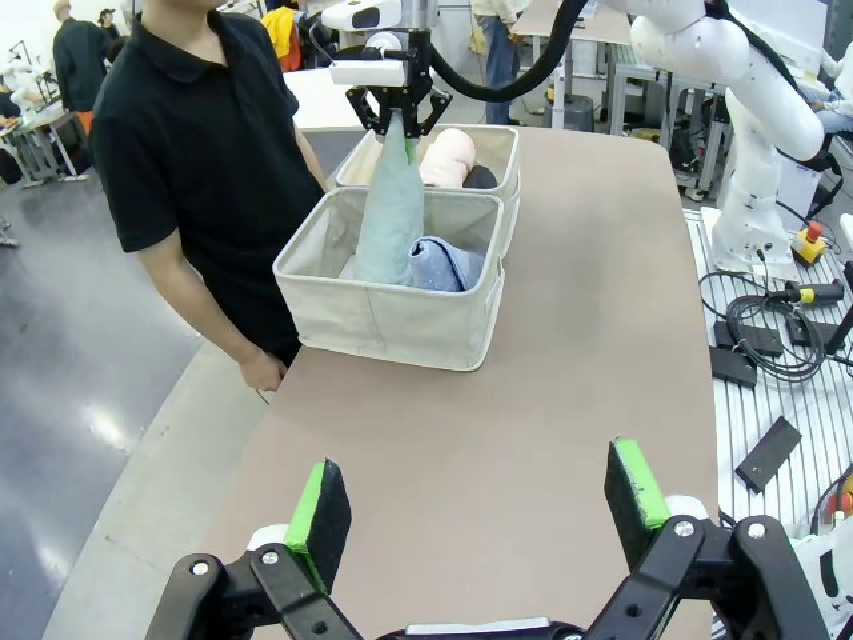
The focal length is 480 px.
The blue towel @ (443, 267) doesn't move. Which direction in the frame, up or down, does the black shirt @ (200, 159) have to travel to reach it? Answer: Down
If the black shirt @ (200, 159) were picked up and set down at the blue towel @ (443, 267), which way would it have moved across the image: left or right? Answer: Right
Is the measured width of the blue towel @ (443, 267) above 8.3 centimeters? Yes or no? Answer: No
